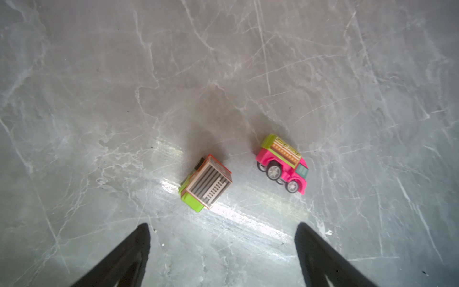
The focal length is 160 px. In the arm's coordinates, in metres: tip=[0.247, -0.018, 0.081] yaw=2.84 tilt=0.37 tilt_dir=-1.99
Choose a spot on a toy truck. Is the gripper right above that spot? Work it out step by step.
Toy truck: pixel (281, 162)
Where the gripper would land: (220, 202)
Error right in the image: about 0.054 m
Error up in the image: about 0.028 m
Image right, in the arm's axes = (cos(yaw), sin(yaw)) = (cos(2.84), sin(2.84)) = (-0.955, 0.297)
Image up, in the arm's axes = (-sin(yaw), cos(yaw)) = (-0.297, -0.955)
Move = error right * image right + error up * image up = 0.054 * (-0.955, 0.297) + 0.028 * (-0.297, -0.955) = (-0.060, -0.011) m
Target = tip + move = (0.247, -0.018) + (-0.060, -0.011) = (0.187, -0.029) m
Distance to move = sqrt((-0.060)^2 + (-0.011)^2) = 0.061 m
Lined up (within 0.02 m)? 0.061 >= 0.02, so no
